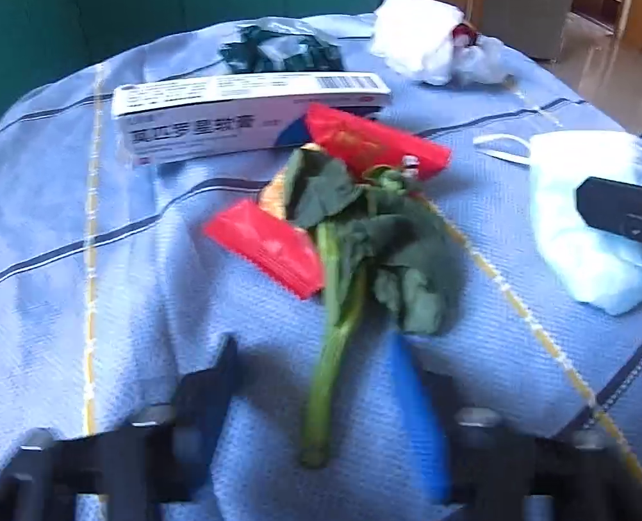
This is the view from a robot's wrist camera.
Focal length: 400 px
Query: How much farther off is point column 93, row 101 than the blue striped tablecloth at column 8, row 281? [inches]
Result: Behind the blue striped tablecloth at column 8, row 281, at a greater camera distance, sits point column 93, row 101, by 4 in.
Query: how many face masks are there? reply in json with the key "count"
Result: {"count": 1}
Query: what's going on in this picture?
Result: a gripper is reaching towards a leafy green stalk lying by a red wrapper and a medicine-style box on a blue striped cloth, with a face mask and some crumpled plastic around it.
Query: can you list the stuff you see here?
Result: a leafy green stalk, a red wrapper, a white box with chinese writing, a light blue face mask, a crumpled white bag, a dark green crumpled wrapper, a blue striped cloth and black gripper parts.
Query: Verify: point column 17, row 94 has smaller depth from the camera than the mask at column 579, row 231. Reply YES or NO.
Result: NO
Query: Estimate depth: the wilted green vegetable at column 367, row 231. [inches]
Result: From the lens, the wilted green vegetable at column 367, row 231 is about 5 in away.
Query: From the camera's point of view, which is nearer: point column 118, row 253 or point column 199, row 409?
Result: Of point column 199, row 409 and point column 118, row 253, the one nearer the lens is point column 199, row 409.
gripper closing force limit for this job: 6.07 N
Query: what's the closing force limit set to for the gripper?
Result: it's 6.07 N
